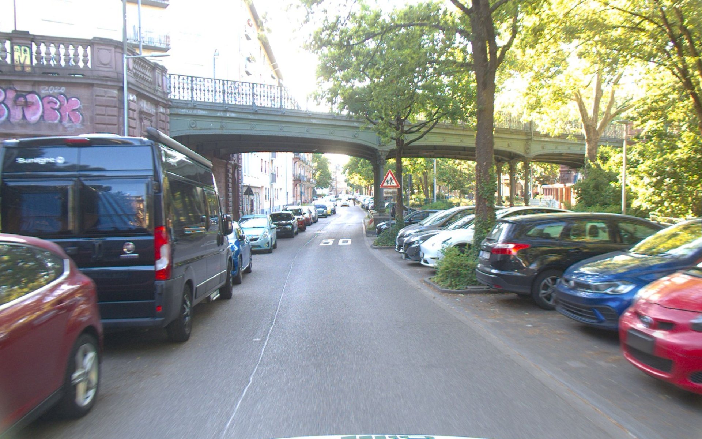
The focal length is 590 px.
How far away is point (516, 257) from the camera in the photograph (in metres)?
9.54

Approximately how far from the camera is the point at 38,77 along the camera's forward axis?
68.1 feet

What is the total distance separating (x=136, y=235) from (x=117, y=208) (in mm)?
373

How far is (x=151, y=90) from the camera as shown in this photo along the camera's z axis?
84.5 feet

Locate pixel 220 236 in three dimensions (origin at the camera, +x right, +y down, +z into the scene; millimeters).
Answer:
(-2363, 344, 10242)

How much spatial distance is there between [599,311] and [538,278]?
7.78 ft

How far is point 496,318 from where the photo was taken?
8669mm

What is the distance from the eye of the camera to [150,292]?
6.76 metres

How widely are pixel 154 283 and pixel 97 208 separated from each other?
1.03 meters

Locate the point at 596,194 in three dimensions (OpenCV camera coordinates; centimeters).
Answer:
(1319, -113, 3250)

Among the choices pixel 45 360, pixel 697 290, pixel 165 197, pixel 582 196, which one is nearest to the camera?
pixel 45 360

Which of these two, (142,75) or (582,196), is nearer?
(142,75)

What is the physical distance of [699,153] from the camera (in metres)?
21.7

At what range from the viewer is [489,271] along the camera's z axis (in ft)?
32.5

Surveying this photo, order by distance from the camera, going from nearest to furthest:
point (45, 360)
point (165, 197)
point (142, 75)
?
point (45, 360) → point (165, 197) → point (142, 75)

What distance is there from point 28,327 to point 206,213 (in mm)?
5313

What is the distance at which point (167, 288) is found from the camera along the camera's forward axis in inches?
265

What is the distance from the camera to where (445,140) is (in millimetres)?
38065

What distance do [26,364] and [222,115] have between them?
26.1m

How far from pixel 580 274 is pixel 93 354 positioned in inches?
226

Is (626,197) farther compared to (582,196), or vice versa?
(582,196)

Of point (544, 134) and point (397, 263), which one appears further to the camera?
point (544, 134)

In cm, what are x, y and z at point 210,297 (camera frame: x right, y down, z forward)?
(-241, 128, 969)
